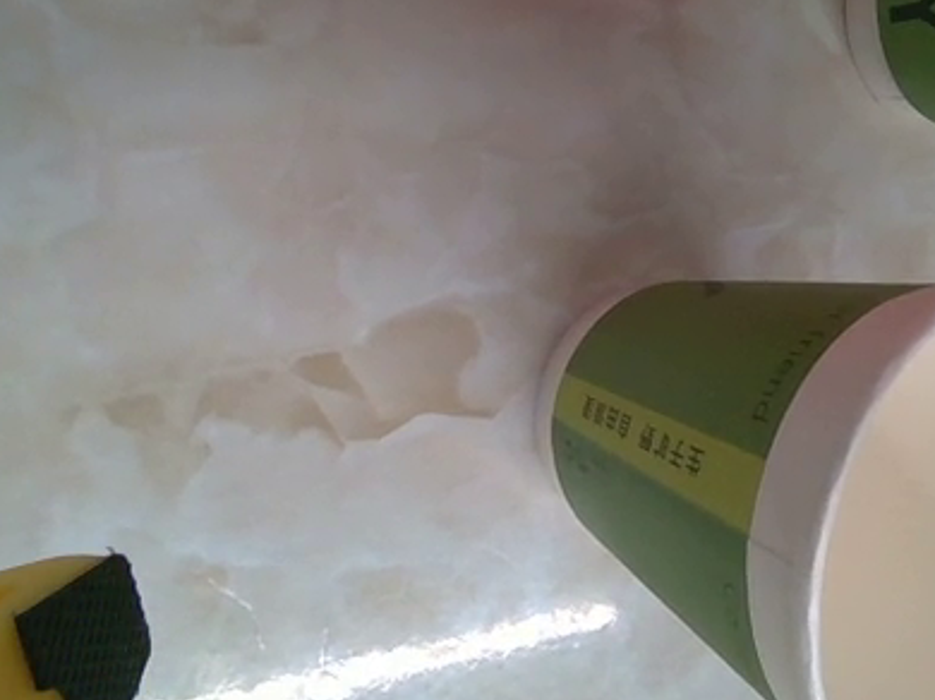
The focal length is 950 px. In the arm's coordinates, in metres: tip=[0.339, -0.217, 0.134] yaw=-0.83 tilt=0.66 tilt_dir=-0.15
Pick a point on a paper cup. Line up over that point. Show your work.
Paper cup: pixel (902, 509)
Spot straight below the gripper: (304, 402)
Offset right in the image: about 0.110 m
Offset up in the image: about -0.022 m
Image right, in the arm's axes = (cos(yaw), sin(yaw)) = (cos(-0.83), sin(-0.83)) = (0.675, -0.738)
Image up, in the arm's axes = (-sin(yaw), cos(yaw)) = (0.738, 0.675)
Move = offset right * image right + offset up * image up = 0.110 * (0.675, -0.738) + (-0.022) * (0.738, 0.675) = (0.058, -0.096) m
Target = tip + move = (0.339, -0.217) + (0.058, -0.096) = (0.397, -0.313) m
Length of the move = sqrt(0.058^2 + (-0.096)^2) = 0.112 m
Lined up before the move (within 0.02 m)? 0.112 >= 0.02, so no
